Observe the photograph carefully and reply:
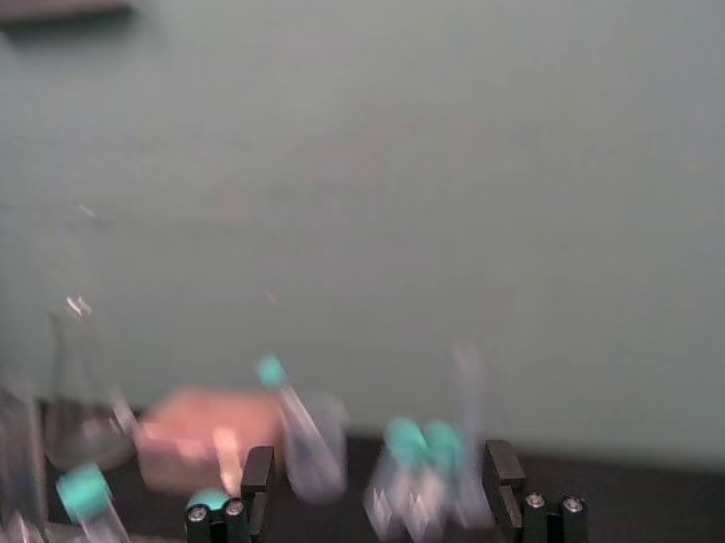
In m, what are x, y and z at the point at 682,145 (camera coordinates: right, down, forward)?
(0.318, -0.126, 0.528)

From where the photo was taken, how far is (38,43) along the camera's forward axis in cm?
66.6

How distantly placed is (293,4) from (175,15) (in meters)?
0.148

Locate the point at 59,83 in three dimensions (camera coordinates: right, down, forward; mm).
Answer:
(-396, -246, 674)

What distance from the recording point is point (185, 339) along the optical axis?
0.727 metres

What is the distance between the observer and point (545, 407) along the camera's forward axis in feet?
2.032

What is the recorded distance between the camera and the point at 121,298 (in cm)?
73.9

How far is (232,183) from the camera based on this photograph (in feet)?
2.145

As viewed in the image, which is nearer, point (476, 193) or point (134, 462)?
point (134, 462)

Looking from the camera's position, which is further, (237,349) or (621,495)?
(237,349)

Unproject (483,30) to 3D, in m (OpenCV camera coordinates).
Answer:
(0.125, -0.250, 0.548)

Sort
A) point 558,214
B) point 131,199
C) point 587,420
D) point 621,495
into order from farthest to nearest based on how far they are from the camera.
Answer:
point 131,199 → point 587,420 → point 558,214 → point 621,495

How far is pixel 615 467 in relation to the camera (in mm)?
522

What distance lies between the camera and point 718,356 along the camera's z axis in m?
0.561

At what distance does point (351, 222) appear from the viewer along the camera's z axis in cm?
62.9

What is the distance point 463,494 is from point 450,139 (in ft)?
1.182

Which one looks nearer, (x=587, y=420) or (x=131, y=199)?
(x=587, y=420)

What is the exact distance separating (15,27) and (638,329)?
846mm

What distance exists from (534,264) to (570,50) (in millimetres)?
223

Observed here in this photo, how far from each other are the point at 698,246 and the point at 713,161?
0.086 meters

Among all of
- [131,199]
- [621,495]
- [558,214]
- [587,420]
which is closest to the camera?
[621,495]

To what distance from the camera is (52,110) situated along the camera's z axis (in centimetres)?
68.7

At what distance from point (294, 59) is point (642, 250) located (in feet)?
1.420
